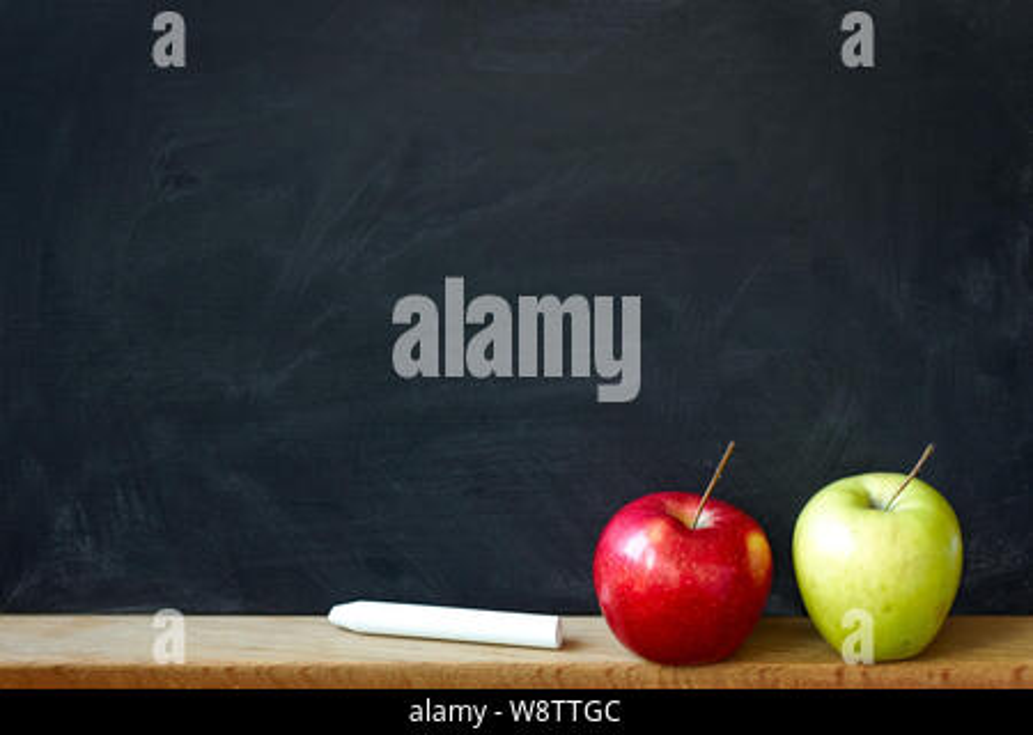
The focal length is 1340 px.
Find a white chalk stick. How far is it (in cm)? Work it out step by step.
Position in the image: (448, 623)
Endpoints: (329, 614), (561, 632)
Size in the image = √((561 − 329)² + (632 − 614)²) = 233 px
True size ≈ 9.9 cm
Distance from the camera = focal length × true size ÷ size in the image = 1340 × 9.9 ÷ 233 = 56.9 cm
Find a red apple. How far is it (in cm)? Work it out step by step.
Position in the image: (682, 577)
Endpoints: (595, 556), (765, 596)
Size in the image = √((765 − 595)² + (596 − 556)²) = 175 px
True size ≈ 6.9 cm
Distance from the camera = focal length × true size ÷ size in the image = 1340 × 6.9 ÷ 175 = 52.8 cm
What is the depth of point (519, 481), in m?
0.608
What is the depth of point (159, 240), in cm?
60.6
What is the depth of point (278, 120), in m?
0.604
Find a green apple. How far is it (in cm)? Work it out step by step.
Position in the image: (878, 561)
Endpoints: (857, 476), (903, 658)
Size in the image = √((903 − 857)² + (658 − 476)²) = 188 px
True size ≈ 7.4 cm
Distance from the camera = focal length × true size ÷ size in the image = 1340 × 7.4 ÷ 188 = 52.7 cm
